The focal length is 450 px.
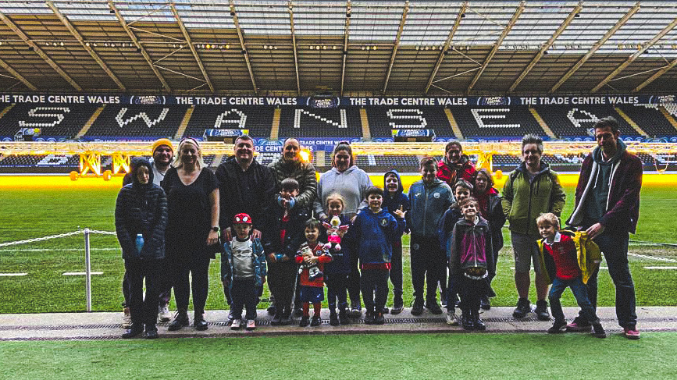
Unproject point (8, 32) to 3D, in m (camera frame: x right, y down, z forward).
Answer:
(-20.98, -10.02, 28.61)

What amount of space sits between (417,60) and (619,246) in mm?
31982

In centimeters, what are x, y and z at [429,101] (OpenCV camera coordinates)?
(808, -794, 4024)

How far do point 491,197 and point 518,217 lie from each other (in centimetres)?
39

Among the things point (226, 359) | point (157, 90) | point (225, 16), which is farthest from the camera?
point (157, 90)

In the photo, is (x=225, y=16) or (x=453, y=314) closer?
(x=453, y=314)

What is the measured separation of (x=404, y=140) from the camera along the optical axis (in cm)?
3692

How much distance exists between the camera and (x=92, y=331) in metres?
4.10

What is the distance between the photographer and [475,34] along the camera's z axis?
99.2 feet

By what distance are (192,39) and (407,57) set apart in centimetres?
1525

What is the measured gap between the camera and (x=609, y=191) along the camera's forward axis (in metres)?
3.95

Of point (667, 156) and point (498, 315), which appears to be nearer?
point (498, 315)

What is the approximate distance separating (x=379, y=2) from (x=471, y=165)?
78.1ft

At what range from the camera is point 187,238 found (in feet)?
13.7

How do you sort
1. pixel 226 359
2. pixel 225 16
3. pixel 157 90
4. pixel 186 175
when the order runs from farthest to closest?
pixel 157 90 > pixel 225 16 > pixel 186 175 > pixel 226 359

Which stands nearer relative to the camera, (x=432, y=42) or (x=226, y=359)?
(x=226, y=359)

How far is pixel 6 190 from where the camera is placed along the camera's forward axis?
21.2m

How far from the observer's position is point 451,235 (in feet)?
13.9

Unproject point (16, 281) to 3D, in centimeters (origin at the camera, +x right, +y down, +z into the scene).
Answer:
(-443, 126, 622)

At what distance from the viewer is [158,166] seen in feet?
14.8

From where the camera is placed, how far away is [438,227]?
4531 millimetres

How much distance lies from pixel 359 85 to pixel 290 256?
3596 centimetres

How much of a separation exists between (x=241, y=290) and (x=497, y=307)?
2711 mm
